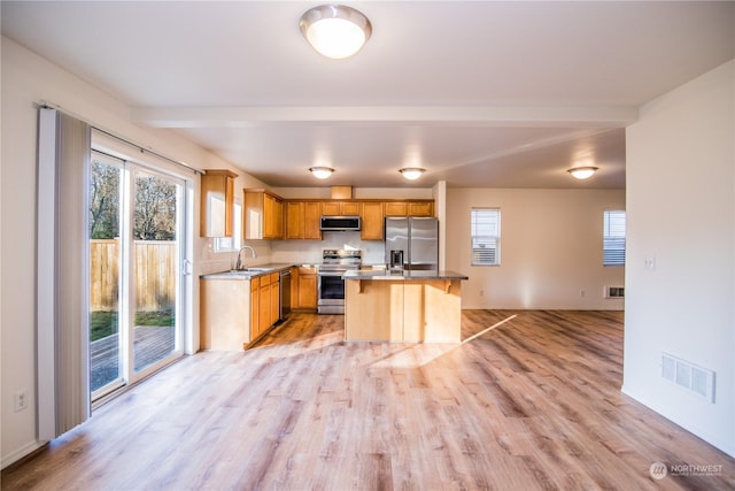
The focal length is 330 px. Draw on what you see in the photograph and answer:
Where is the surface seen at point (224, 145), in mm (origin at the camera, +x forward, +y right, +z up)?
(3928, -1721, 1202)

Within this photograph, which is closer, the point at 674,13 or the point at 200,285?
the point at 674,13

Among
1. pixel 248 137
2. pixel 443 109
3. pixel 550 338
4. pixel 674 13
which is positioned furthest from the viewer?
pixel 550 338

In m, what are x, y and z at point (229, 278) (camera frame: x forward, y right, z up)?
(3.99, -1.69, -0.41)

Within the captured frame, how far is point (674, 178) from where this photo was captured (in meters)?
2.44

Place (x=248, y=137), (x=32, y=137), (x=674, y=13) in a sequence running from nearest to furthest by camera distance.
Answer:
(x=674, y=13) < (x=32, y=137) < (x=248, y=137)

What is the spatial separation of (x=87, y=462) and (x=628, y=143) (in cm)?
462

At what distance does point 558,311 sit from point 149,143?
7206 millimetres

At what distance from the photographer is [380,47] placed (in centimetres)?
194

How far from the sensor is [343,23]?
64.2 inches

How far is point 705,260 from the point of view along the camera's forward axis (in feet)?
7.30

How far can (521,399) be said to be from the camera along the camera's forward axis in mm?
2756

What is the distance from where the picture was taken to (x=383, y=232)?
6.42m

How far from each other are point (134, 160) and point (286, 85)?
164 cm

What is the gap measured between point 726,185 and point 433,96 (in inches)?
79.3

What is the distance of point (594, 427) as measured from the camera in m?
2.34

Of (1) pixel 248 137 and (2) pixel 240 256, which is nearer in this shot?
(1) pixel 248 137

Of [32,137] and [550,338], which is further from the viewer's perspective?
[550,338]

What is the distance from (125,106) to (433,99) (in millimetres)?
2580

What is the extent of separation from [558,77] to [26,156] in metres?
3.50

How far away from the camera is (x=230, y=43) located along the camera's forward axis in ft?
6.29

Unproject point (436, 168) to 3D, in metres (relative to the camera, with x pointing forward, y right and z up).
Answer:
(4.97, 1.06, 1.17)

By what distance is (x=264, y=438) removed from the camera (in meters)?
2.17
